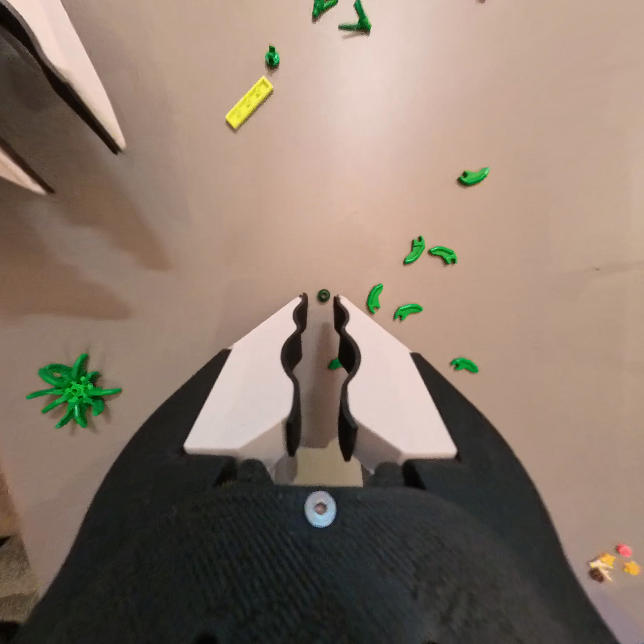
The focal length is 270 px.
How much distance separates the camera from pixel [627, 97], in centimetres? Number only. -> 16.7
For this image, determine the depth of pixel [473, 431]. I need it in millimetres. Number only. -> 68
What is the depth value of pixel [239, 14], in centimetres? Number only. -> 15.3
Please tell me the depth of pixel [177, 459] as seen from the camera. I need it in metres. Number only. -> 0.062
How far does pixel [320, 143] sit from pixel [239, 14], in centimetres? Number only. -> 8.0
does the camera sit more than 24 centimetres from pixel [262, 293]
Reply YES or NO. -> NO
